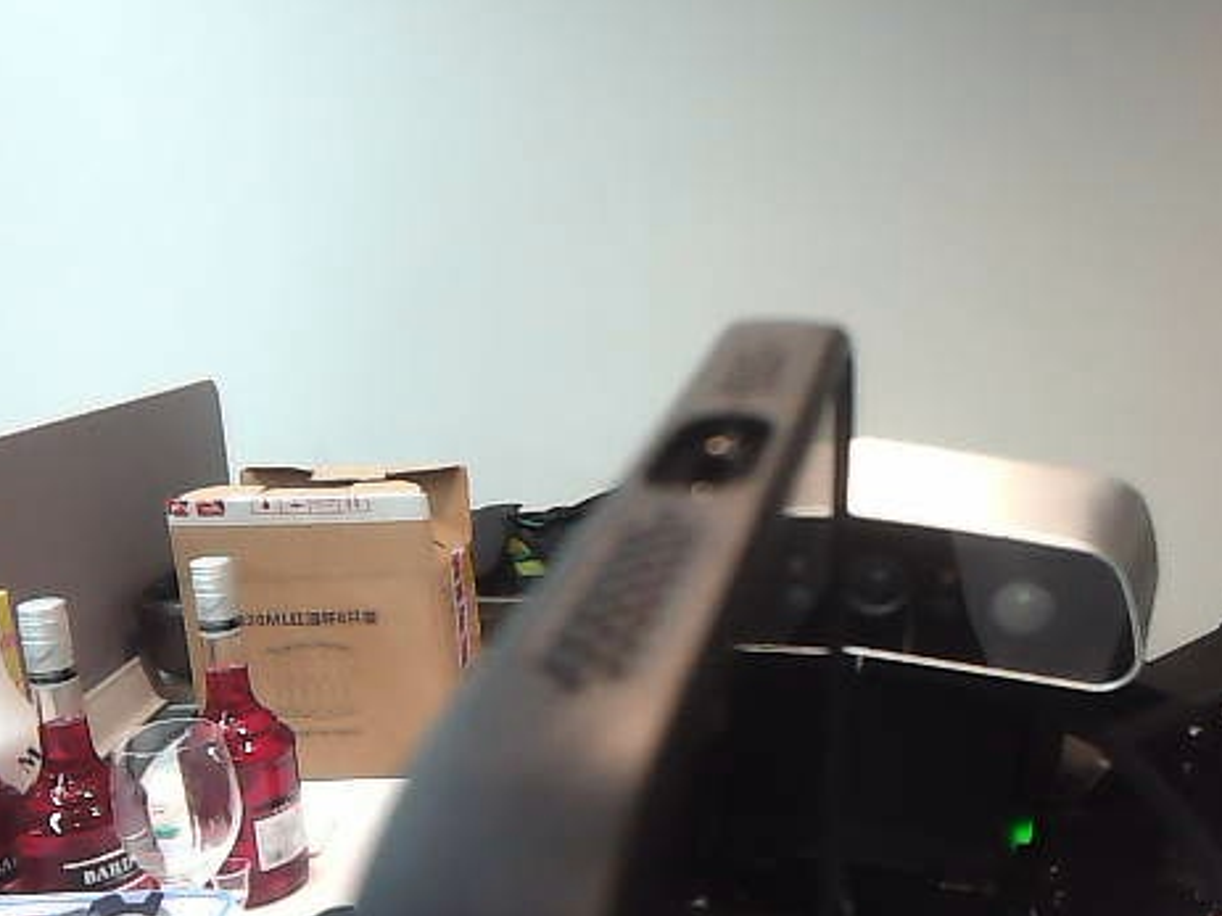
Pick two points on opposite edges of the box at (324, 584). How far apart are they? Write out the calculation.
Real span: about 31.0 cm
Edge pixels: (315, 468), (339, 776)
Span in the image = sqrt((339 - 315)^2 + (776 - 468)^2) = 309 px
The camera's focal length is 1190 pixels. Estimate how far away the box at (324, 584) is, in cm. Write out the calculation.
Depth = focal length * real span / span in the image = 1190 * 31.0 / 309 = 119.4 cm
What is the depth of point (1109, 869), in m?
0.289
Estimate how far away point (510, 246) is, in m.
1.676
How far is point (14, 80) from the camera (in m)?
1.580
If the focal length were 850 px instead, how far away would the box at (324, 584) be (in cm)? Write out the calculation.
Depth = focal length * real span / span in the image = 850 * 31.0 / 309 = 85.3 cm
